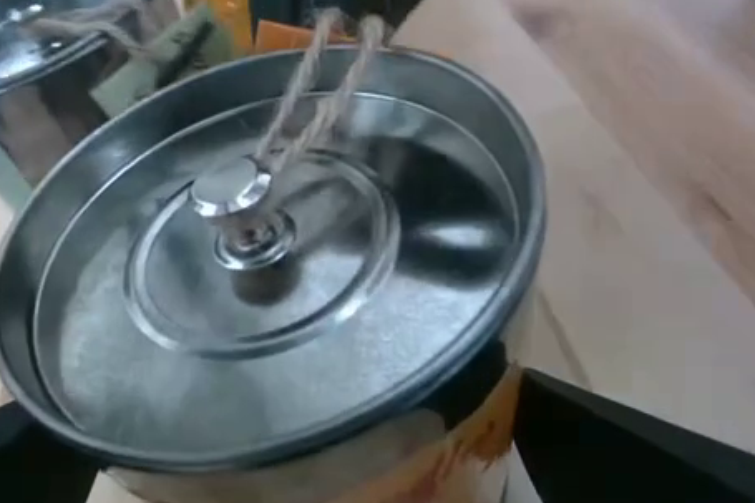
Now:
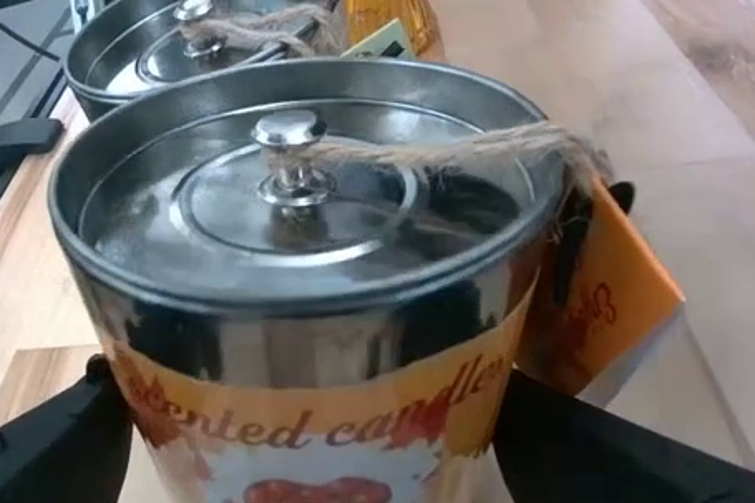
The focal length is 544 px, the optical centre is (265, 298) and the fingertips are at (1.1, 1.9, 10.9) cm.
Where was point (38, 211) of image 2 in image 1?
out of view
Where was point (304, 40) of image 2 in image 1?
[122, 27]
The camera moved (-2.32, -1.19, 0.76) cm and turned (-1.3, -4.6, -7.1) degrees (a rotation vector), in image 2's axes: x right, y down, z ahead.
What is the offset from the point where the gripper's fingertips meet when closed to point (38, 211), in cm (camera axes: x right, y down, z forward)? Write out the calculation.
In image 1: out of view, so can't triangulate
Estimated depth ≈ 26.0 cm
Right of the camera = (x - centre x) × depth / focal length = (38 - 265) × 26.0 / 544 = -10.8 cm
Down from the camera = (y - centre y) × depth / focal length = (211 - 298) × 26.0 / 544 = -4.2 cm
From the fingertips = (right, down, depth) - fingertips = (-10.8, -4.2, 26.0) - (1.1, 1.9, 10.9) = (-11.9, -6.1, 15.1) cm
Between the fingers? no
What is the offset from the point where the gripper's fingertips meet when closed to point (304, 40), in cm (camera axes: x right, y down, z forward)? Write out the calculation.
In image 1: (122, 27)
Lens distortion: small
With the camera's turn undone = (122, 27) rotated by (1.3, 4.6, 7.1) degrees = (201, 3)
Shift in x = 201 - 304 = -103 px
Pixels from centre = 201 - 265 = -64 px
Depth = (focal length × move right - pixels from centre × move ahead) / shift = (544 × (-2.32) - (-64) × 0.76) / (-103) = (-1262.08 - (-48.64)) / (-103) = -1213.44 / (-103) = 11.8 cm
Right of the camera = (x - centre x) × depth / focal length = (304 - 265) × 11.8 / 544 = 0.8 cm
Down from the camera = (y - centre y) × depth / focal length = (40 - 298) × 11.8 / 544 = -5.6 cm
From the fingertips = (right, down, depth) - fingertips = (0.8, -5.6, 11.8) - (1.1, 1.9, 10.9) = (-0.3, -7.5, 0.9) cm
Between the fingers? no
